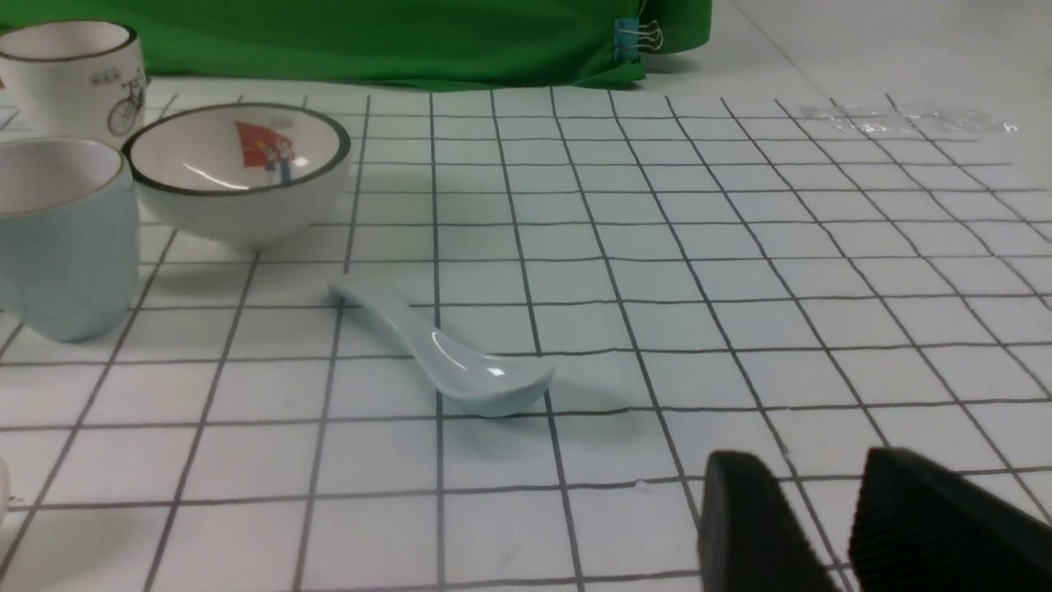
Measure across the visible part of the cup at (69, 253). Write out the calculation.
True size ≈ 9.1 cm
Endpoints: (69, 138), (69, 341)
Apparent size = 341 - 138 = 203 px
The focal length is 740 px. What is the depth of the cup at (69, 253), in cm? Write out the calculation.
Distance from the camera = focal length * true size / apparent size = 740 * 9.1 / 203 = 33.2 cm
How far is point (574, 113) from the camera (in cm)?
59.1
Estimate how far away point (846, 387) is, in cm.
35.4
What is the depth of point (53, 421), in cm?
30.3
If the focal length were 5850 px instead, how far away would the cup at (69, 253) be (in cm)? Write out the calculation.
Distance from the camera = focal length * true size / apparent size = 5850 * 9.1 / 203 = 262.2 cm
